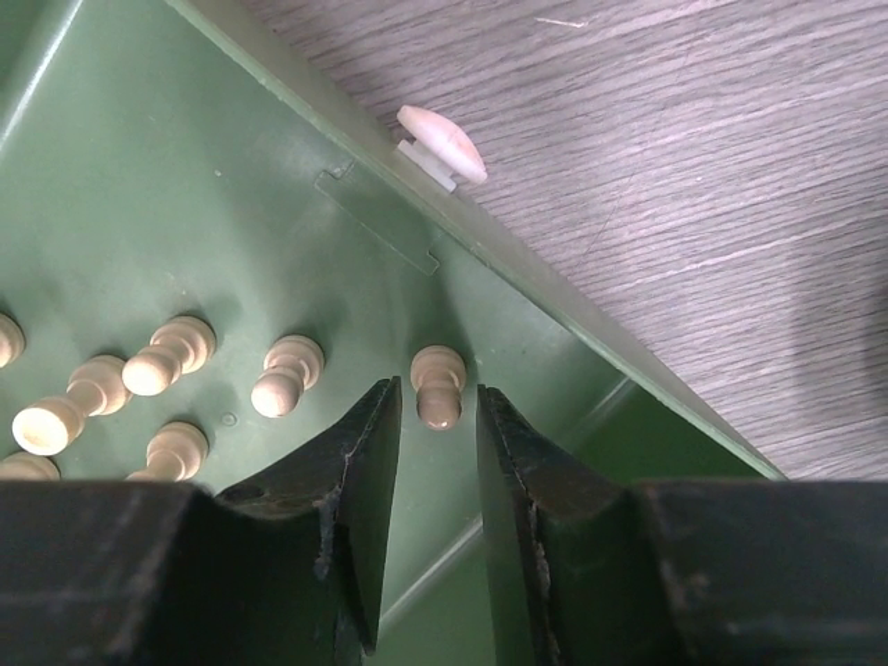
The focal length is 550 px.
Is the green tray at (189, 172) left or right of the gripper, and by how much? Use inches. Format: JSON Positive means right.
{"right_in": -2.5}
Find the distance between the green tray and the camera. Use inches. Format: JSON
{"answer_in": 5.5}
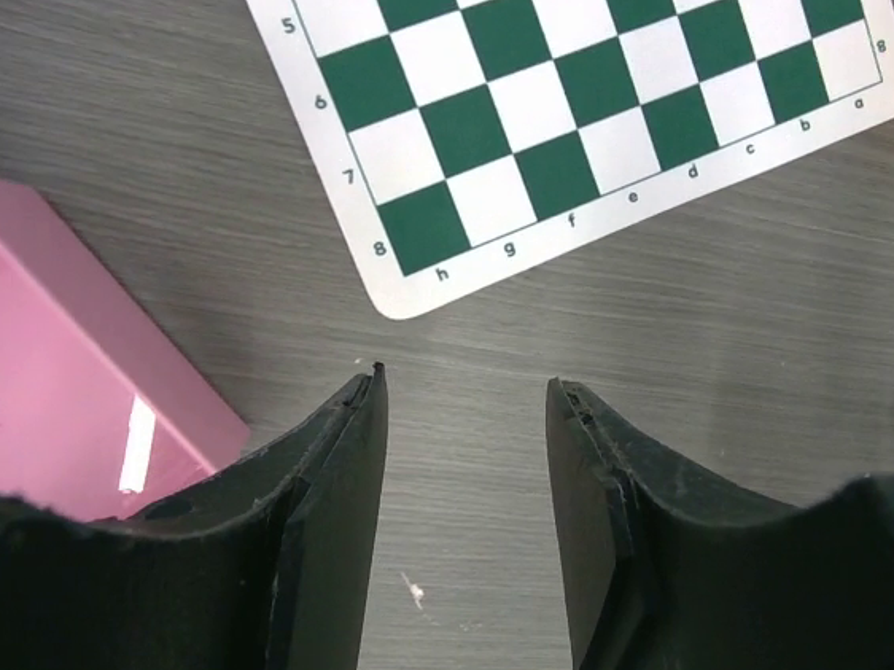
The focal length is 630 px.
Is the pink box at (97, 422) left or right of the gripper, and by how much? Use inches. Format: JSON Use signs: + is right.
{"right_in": -6.8}
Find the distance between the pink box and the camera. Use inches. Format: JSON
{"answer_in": 11.2}
